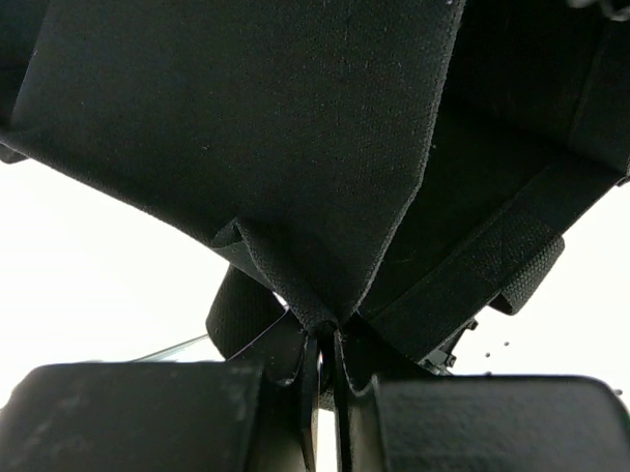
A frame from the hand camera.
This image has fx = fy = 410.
Could you work out the distance between the spot at pixel (x=370, y=102) and the fabric located at (x=244, y=115), in inches? Digits only. 1.8
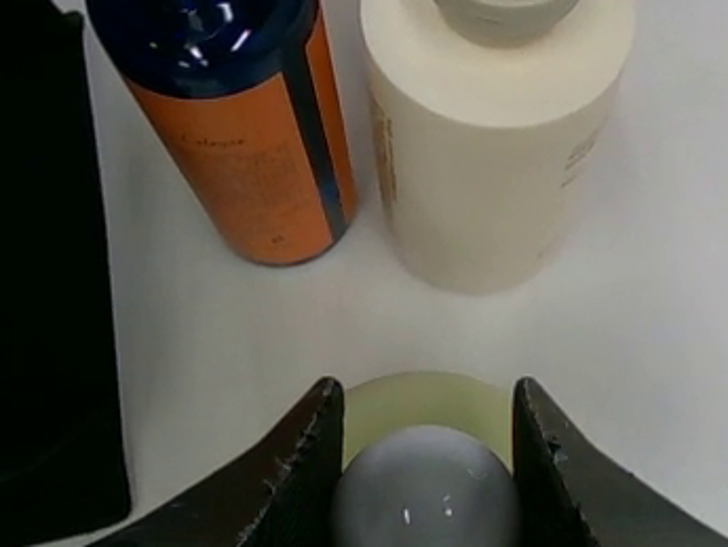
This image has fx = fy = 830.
Could you work out the distance between the cream bottle located at (x=492, y=127) and the spot at pixel (x=477, y=395), in inches? Digits only. 2.5
